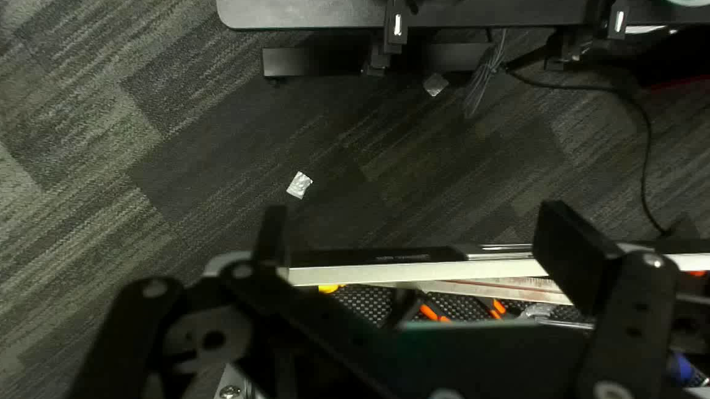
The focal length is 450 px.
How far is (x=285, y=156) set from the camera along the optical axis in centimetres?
140.1

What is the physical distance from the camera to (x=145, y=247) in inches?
54.73

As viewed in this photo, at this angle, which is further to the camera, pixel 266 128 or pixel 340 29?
pixel 266 128

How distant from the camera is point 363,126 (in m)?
1.41

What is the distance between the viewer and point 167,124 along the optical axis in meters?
1.36

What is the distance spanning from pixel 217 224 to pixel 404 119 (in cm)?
67.4

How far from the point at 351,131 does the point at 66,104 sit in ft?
2.80

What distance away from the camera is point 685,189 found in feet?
4.99

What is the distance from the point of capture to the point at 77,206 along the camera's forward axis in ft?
4.47

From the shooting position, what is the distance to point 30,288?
4.505 feet

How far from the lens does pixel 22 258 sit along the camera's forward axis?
1.36 meters

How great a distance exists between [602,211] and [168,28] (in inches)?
58.63

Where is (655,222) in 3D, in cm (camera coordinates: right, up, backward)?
(101.1, -7.9, -152.3)

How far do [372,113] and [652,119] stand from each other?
918mm

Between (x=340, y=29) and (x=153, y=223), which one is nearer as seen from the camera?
(x=340, y=29)

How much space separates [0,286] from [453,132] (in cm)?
148.3

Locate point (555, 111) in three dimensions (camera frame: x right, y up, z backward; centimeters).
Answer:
(64.1, 28.1, -144.7)

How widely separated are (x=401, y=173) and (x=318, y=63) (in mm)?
421

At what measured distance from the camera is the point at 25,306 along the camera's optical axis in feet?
4.52

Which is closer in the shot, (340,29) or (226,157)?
(340,29)

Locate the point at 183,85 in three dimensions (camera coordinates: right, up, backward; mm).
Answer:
(-516, 344, -1351)
